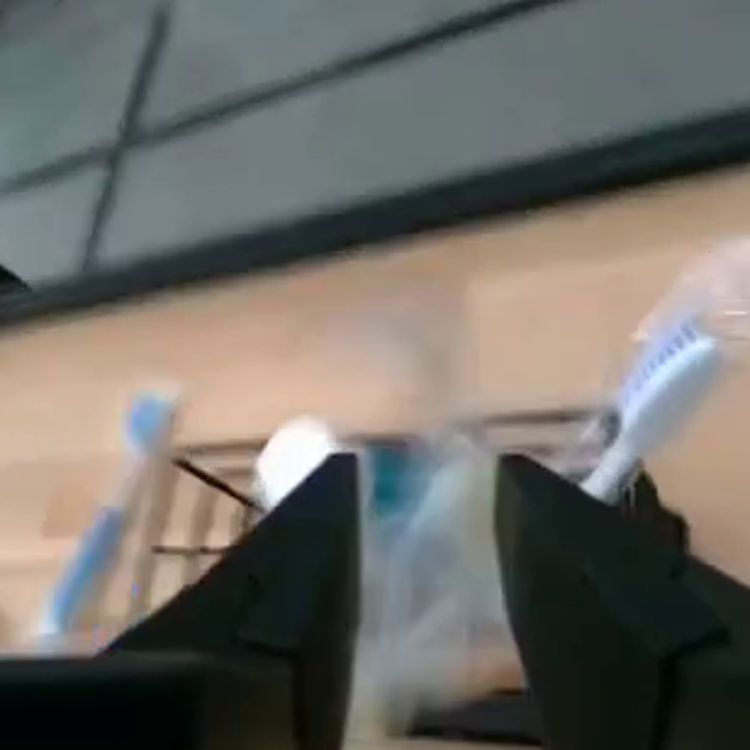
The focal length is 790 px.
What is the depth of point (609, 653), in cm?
7.0
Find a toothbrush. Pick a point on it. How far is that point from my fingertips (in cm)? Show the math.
Where the fingertips would meet: pixel (438, 490), depth: about 10.9 cm
Toothbrush: pixel (152, 412), depth: about 43.2 cm
Ahead = object depth - fingertip depth = 43.2 - 10.9 = 32.3 cm
Right of the fingertips: about -12.5 cm
Down from the fingertips: about 1.3 cm
Total distance = sqrt(ahead^2 + right^2 + down^2) = sqrt(32.3^2 + (-12.5)^2 + 1.3^2) = 34.7 cm
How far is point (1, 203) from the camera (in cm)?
239.9
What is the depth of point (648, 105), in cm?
143.8
